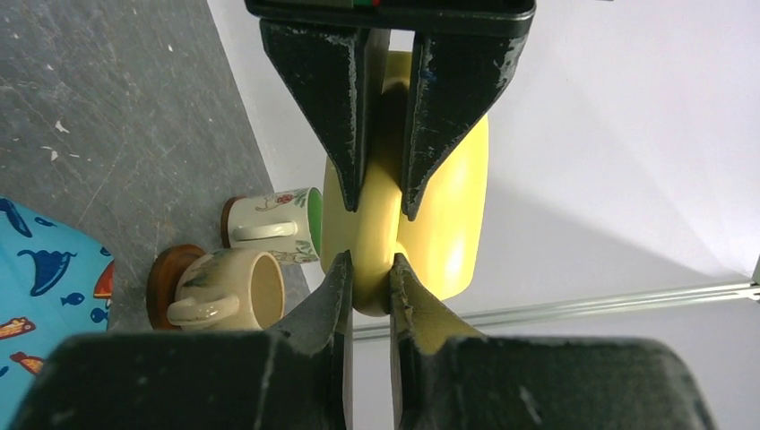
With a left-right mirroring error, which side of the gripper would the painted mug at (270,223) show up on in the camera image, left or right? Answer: right
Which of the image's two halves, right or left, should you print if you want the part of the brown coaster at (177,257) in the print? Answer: left
